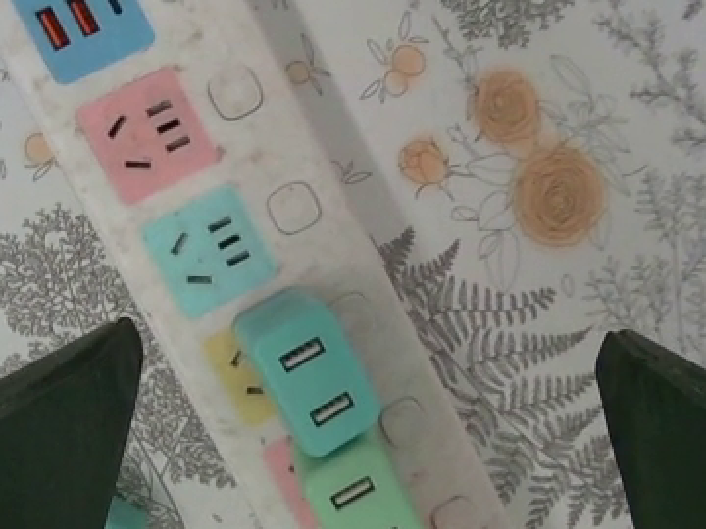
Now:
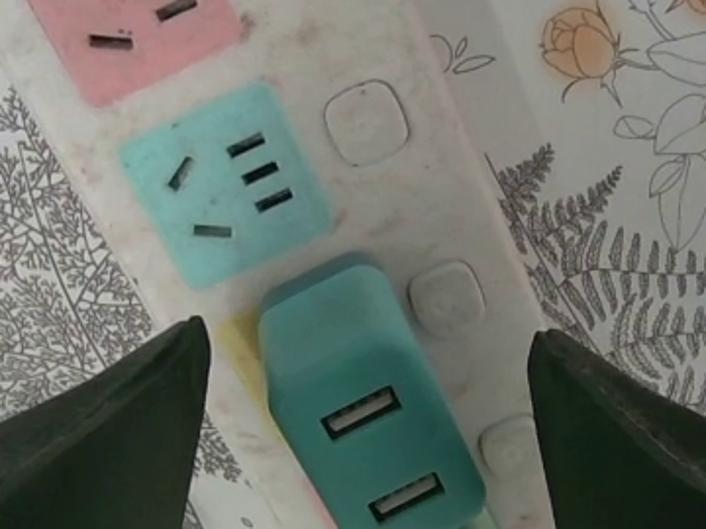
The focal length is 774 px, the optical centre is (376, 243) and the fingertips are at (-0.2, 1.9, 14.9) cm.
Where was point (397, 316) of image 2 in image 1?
[321, 306]
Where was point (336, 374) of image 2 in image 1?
[287, 332]
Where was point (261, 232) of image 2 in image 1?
[231, 279]
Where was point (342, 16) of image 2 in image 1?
[276, 146]
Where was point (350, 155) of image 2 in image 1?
[284, 227]
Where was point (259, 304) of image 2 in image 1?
[232, 323]
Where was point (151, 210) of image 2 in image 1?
[161, 267]
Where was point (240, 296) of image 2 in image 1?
[219, 322]
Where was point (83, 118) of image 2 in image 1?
[119, 211]
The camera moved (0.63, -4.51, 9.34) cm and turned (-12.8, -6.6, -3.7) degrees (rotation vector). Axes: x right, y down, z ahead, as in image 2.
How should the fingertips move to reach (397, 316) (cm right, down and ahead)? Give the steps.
Same point in image 1: (321, 306)
Lens distortion: small
With the camera's turn undone = (321, 306) rotated by (12.8, 6.6, 3.7) degrees = (412, 131)
Shift in y = 131 - 316 = -185 px
Pixels from centre = 131 - 243 = -112 px
Depth = (focal length × move down - pixels from centre × move ahead) / shift = (774 × (-4.51) - (-112) × 9.34) / (-185) = (-3490.74 - (-1046.08)) / (-185) = -2444.66 / (-185) = 13.2 cm
Right of the camera = (x - centre x) × depth / focal length = (397 - 376) × 13.2 / 774 = 0.4 cm
Down from the camera = (y - centre y) × depth / focal length = (316 - 243) × 13.2 / 774 = 1.2 cm
Offset = (right, down, depth) - fingertips = (0.4, 1.2, 13.2) - (-0.2, 1.9, 14.9) = (0.6, -0.7, -1.7) cm
Is that point where the fingertips would close? maybe
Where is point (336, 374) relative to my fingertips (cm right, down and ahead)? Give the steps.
Same point in image 1: (287, 332)
Lens distortion: small
With the camera's turn undone = (287, 332) rotated by (12.8, 6.6, 3.7) degrees = (377, 155)
Shift in y = 155 - 374 = -219 px
Pixels from centre = 155 - 243 = -88 px
Depth = (focal length × move down - pixels from centre × move ahead) / shift = (774 × (-4.51) - (-88) × 9.34) / (-219) = (-3490.74 - (-821.92)) / (-219) = -2668.82 / (-219) = 12.2 cm
Right of the camera = (x - centre x) × depth / focal length = (336 - 376) × 12.2 / 774 = -0.6 cm
Down from the camera = (y - centre y) × depth / focal length = (374 - 243) × 12.2 / 774 = 2.1 cm
Offset = (right, down, depth) - fingertips = (-0.6, 2.1, 12.2) - (-0.2, 1.9, 14.9) = (-0.4, 0.2, -2.7) cm
Is that point where the fingertips would close? no
